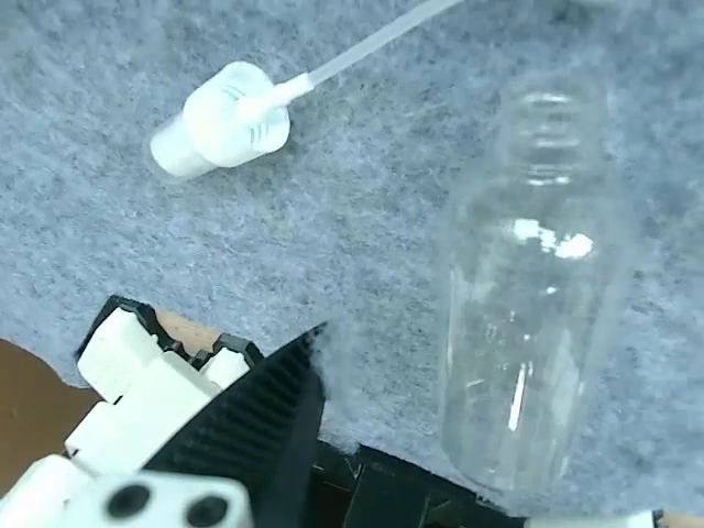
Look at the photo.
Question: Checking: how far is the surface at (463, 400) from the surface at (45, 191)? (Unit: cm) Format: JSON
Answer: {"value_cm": 18.1}

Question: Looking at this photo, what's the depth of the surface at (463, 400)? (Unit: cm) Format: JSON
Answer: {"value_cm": 18.5}

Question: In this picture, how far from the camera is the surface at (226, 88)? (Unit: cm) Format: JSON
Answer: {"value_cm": 12.1}

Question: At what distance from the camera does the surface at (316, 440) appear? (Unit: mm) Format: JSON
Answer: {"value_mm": 108}

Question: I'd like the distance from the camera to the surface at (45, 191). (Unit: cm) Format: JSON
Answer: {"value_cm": 19.6}

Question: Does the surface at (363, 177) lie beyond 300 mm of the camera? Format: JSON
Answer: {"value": false}

